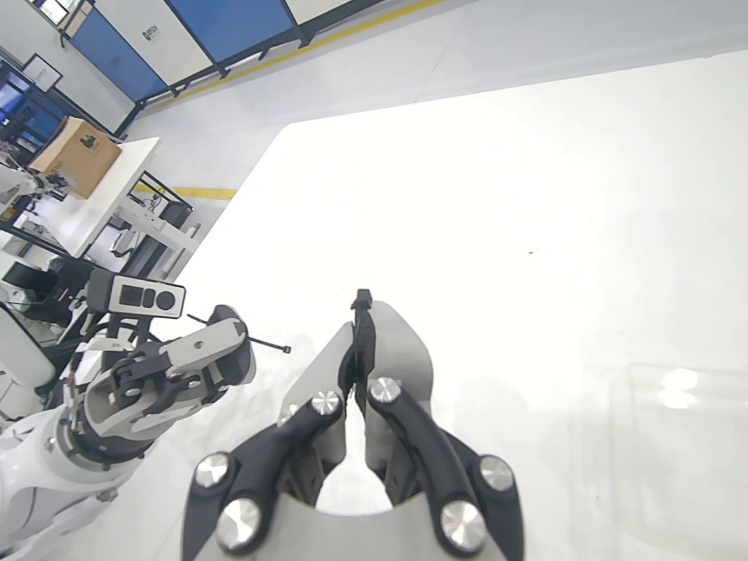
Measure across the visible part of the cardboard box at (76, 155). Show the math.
True span: about 27.3 cm
Edges: (62, 176), (96, 128)
Span in pixels = sqrt((96 - 62)^2 + (176 - 128)^2) = 59 px
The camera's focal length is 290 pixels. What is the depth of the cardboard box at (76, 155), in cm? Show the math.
Distance = focal length * true span / span in pixels = 290 * 27.3 / 59 = 134.2 cm
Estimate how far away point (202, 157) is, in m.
2.48
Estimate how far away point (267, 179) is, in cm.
53.7
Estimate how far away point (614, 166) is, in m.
0.27
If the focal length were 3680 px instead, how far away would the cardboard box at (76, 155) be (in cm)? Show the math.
Distance = focal length * true span / span in pixels = 3680 * 27.3 / 59 = 1702.8 cm
